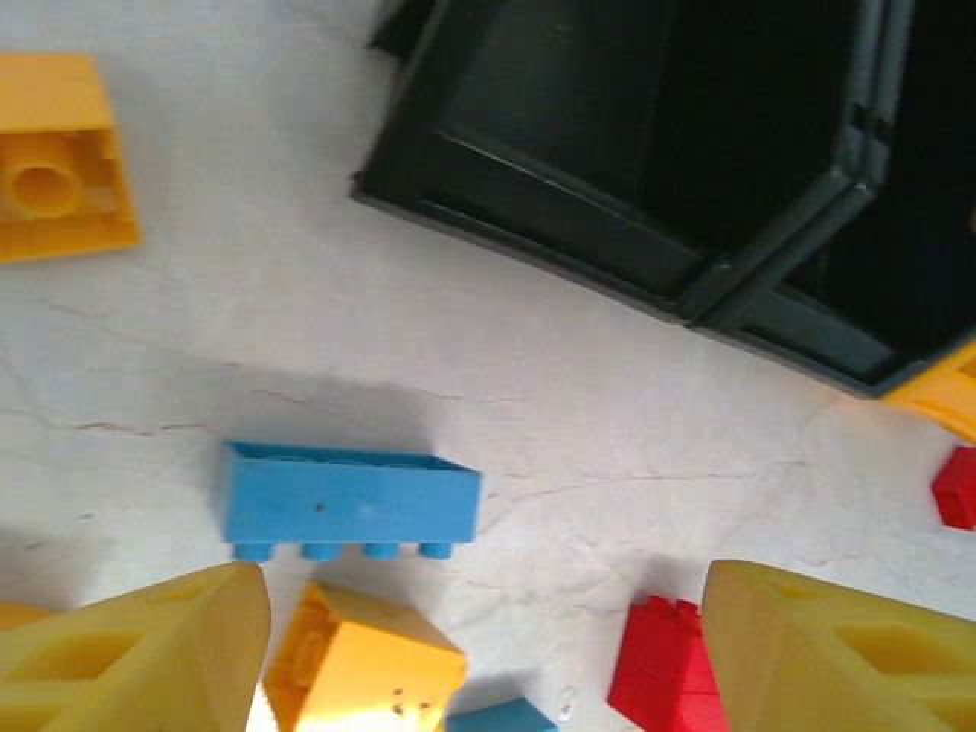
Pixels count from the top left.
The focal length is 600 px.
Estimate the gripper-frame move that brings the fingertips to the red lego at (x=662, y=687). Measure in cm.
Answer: right 6.4 cm, down 12.0 cm and forward 7.0 cm
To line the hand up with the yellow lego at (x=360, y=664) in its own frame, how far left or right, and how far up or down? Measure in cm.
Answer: left 3.0 cm and down 5.7 cm
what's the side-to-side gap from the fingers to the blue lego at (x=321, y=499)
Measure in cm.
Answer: left 3.8 cm
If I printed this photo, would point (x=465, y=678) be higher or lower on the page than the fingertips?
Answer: lower
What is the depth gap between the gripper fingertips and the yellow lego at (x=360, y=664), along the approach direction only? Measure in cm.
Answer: about 3.1 cm
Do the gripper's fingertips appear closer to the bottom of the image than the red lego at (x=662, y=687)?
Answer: no
